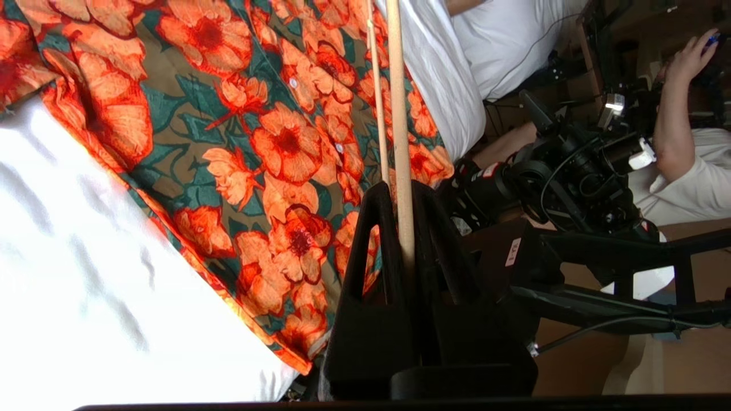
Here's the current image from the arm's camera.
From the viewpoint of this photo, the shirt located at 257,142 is 42.9 centimetres away.
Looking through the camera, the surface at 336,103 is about 53.8 centimetres away.
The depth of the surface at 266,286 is 41.2 centimetres.
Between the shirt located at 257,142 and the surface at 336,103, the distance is 15.8 centimetres.
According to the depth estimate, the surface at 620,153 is 54.4 centimetres from the camera.
